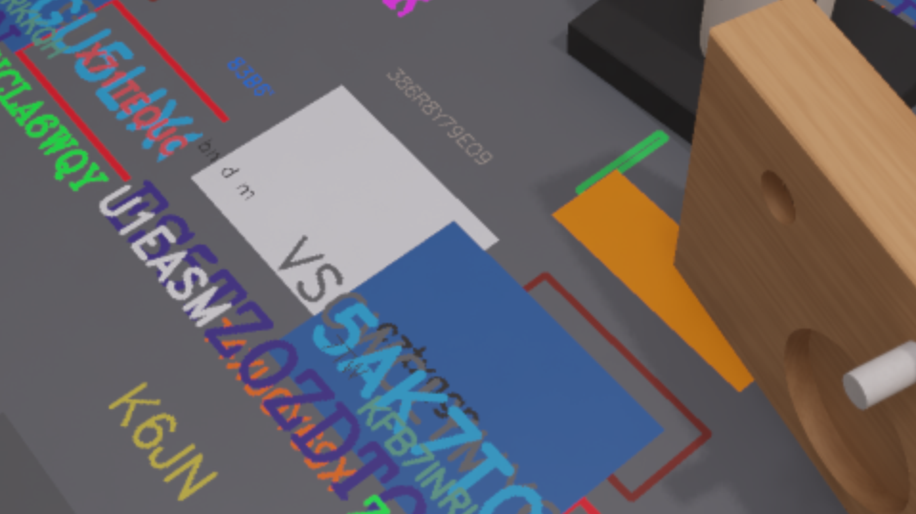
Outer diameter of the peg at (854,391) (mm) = 6
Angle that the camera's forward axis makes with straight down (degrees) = 33
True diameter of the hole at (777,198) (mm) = 11
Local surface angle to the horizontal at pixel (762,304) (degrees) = 90
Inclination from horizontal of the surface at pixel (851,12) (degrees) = 0
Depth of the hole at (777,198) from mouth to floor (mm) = 4
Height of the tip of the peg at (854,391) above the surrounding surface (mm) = 12
